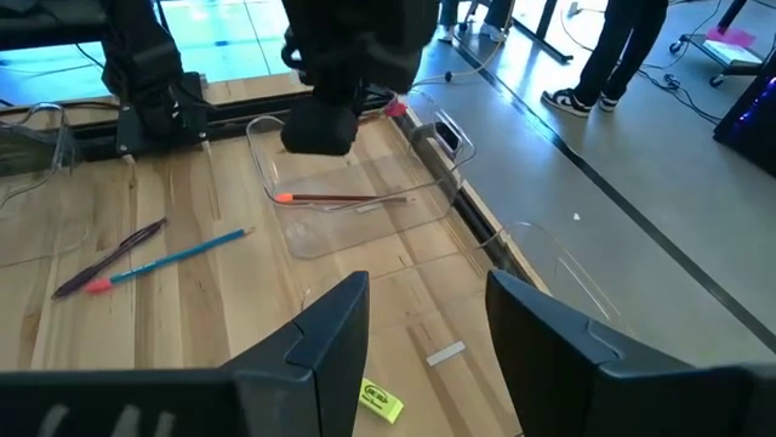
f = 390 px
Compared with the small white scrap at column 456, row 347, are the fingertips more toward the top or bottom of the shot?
top
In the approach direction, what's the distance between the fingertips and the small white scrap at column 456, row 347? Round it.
~25 cm
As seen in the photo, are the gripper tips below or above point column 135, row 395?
above
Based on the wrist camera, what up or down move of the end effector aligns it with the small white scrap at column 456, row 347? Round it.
down: 22 cm
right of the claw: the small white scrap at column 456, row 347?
yes
